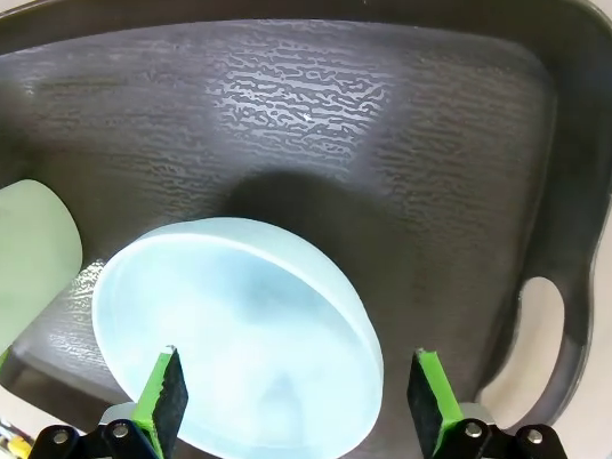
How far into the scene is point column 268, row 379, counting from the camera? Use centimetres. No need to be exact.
It's roughly 17 centimetres from the lens.
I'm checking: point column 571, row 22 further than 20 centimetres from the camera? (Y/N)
N
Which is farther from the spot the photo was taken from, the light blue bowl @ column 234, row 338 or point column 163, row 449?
The light blue bowl @ column 234, row 338, I'd say.
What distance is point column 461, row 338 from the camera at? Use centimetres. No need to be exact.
Close to 18 centimetres.
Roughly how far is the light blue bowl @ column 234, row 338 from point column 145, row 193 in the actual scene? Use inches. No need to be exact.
I get 3 inches.
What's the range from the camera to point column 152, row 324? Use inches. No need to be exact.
Roughly 6 inches from the viewpoint.
